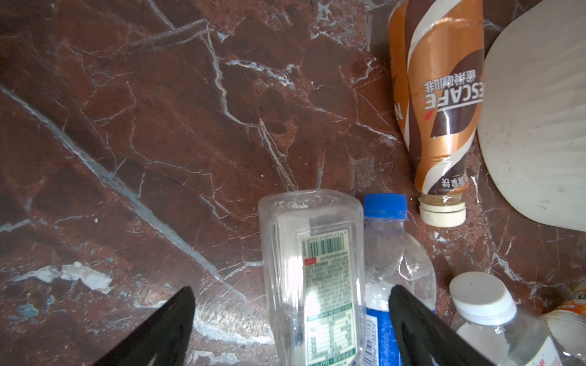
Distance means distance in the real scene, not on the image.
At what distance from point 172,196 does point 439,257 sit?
0.242 m

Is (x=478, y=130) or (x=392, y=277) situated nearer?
(x=392, y=277)

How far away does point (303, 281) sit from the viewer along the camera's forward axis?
104mm

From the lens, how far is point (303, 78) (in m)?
0.173

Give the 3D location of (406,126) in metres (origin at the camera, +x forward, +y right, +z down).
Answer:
(0.166, 0.092, -0.042)

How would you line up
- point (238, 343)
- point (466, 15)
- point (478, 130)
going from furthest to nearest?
point (478, 130) > point (238, 343) > point (466, 15)

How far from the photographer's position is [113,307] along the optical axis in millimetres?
143

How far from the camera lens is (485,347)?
0.170 metres

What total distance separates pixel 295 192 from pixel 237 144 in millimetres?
59

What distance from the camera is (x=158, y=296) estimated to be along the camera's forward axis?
149mm

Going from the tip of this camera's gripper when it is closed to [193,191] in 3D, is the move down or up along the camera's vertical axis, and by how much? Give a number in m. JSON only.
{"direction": "up", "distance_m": 0.045}

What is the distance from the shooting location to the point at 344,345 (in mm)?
114

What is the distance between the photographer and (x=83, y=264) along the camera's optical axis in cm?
14.0

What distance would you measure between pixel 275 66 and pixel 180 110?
81 mm

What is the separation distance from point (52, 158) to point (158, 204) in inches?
2.80

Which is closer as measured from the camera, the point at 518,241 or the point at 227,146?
the point at 227,146

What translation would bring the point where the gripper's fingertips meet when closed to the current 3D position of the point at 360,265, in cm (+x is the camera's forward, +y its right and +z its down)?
(2.1, 3.9, -0.7)

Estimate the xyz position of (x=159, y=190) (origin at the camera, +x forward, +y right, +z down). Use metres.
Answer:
(0.150, -0.096, 0.006)

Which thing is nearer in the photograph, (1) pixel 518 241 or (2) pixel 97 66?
(2) pixel 97 66

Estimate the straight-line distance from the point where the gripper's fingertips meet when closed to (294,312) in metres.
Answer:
0.017

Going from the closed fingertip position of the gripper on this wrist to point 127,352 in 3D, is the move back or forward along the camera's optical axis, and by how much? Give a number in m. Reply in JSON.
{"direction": "back", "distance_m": 0.034}

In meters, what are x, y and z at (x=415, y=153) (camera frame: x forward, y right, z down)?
(0.169, 0.102, -0.022)

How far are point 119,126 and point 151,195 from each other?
0.050 meters

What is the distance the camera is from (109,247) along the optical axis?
143 millimetres

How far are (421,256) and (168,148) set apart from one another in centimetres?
19.2

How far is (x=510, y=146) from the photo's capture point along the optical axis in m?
0.182

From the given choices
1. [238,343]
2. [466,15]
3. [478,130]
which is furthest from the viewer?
[478,130]
